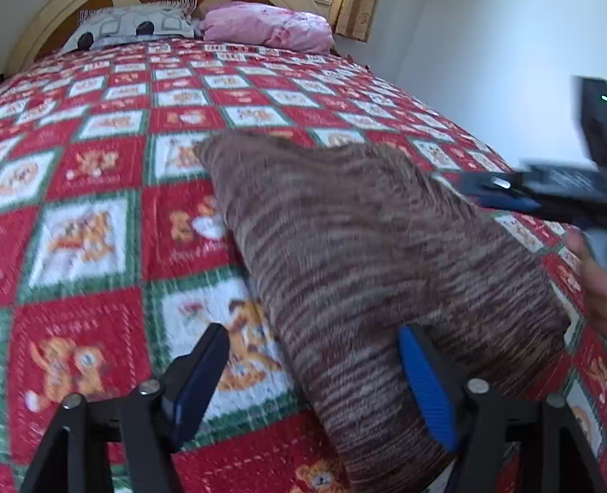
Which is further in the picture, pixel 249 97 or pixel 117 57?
pixel 117 57

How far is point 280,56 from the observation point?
32.42 inches

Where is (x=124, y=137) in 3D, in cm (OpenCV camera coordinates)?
(-19.0, -11.6, 25.3)

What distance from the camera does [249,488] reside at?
0.296 ft

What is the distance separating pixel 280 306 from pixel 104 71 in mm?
712

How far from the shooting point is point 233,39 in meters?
0.92

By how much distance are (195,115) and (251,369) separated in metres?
0.32

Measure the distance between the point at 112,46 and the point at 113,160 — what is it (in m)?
1.05

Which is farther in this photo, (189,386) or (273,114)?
(273,114)

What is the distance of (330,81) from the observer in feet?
2.08

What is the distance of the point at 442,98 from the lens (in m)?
1.58

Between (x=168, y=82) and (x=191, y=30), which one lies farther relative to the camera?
(x=191, y=30)

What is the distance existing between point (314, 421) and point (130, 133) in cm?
31.5

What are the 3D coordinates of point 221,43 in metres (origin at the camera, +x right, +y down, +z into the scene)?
(-0.302, -0.733, 0.839)

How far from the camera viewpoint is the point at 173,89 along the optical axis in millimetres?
398

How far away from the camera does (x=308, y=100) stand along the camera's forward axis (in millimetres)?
473

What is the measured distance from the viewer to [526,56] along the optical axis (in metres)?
0.96
